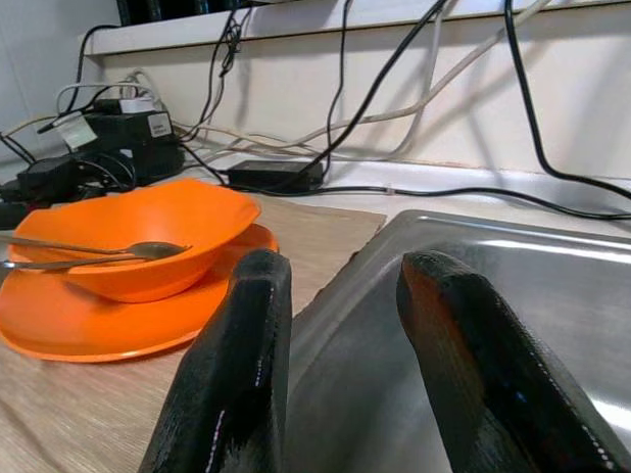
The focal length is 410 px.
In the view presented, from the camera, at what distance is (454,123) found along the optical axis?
458mm

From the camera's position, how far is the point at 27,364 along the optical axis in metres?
0.272

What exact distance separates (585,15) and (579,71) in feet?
0.149

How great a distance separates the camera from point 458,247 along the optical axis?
0.404m

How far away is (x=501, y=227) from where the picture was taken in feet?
1.419

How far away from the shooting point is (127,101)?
684 millimetres

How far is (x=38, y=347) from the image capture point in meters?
0.264

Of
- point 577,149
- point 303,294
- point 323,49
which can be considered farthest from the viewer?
point 323,49

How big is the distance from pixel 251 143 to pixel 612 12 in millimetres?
455

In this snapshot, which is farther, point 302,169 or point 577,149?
point 302,169

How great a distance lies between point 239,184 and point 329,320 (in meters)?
0.349

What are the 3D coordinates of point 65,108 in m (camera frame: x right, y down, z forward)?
(-0.488, -0.249, 0.790)

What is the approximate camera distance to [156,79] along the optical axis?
2.348 ft

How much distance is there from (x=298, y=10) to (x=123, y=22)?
0.490 m

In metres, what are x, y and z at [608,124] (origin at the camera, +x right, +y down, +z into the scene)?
(0.277, -0.106, 0.387)

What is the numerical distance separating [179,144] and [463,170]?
490 millimetres

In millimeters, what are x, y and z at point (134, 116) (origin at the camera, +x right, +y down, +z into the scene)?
(-298, -196, 665)

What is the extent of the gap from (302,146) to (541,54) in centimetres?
30.7

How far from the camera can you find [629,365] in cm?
35.8

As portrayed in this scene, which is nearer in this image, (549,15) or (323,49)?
(549,15)

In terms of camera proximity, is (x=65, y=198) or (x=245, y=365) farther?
(x=65, y=198)

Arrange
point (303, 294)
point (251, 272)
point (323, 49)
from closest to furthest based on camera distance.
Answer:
point (251, 272) → point (303, 294) → point (323, 49)

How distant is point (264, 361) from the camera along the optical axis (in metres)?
0.063
